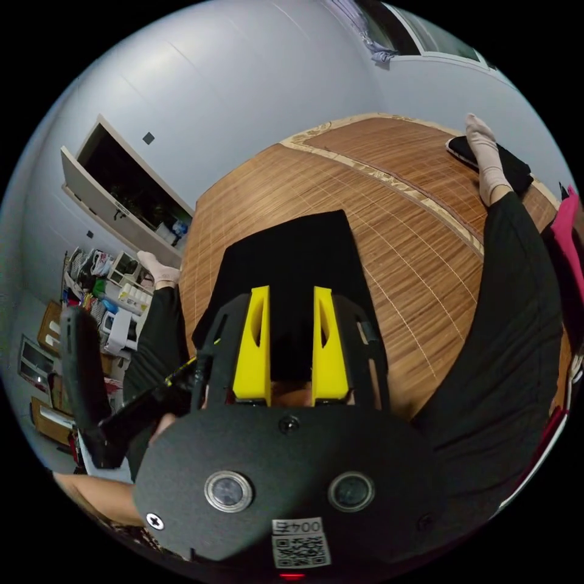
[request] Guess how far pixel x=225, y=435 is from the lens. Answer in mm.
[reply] 40 mm
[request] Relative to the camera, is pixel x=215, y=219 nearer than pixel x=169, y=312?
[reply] no
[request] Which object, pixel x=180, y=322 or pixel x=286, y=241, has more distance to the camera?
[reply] pixel x=180, y=322
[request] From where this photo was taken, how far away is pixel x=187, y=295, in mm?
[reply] 547 mm
